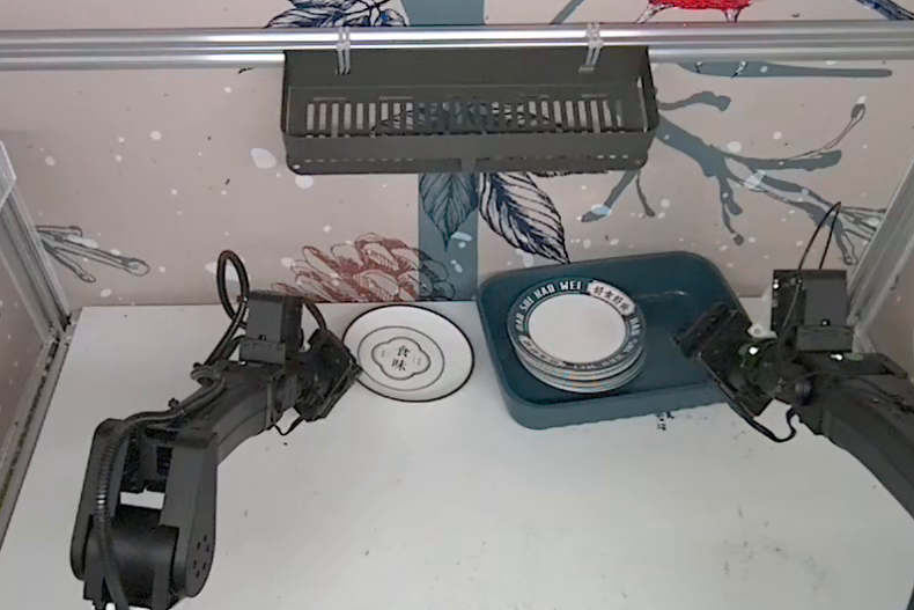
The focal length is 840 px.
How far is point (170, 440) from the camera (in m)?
0.66
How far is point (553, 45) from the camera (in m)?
0.97
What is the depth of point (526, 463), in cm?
107.2
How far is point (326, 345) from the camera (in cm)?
99.2
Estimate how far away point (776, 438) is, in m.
0.81
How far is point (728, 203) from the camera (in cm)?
114.4
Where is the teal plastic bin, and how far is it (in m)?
(531, 401), 1.076 m
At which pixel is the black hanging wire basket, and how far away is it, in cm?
(413, 111), 107.5 cm
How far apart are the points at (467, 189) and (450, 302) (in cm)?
18.7
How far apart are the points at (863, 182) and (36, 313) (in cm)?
115.6
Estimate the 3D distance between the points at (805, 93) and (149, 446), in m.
0.87
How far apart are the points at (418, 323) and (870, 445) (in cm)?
64.1
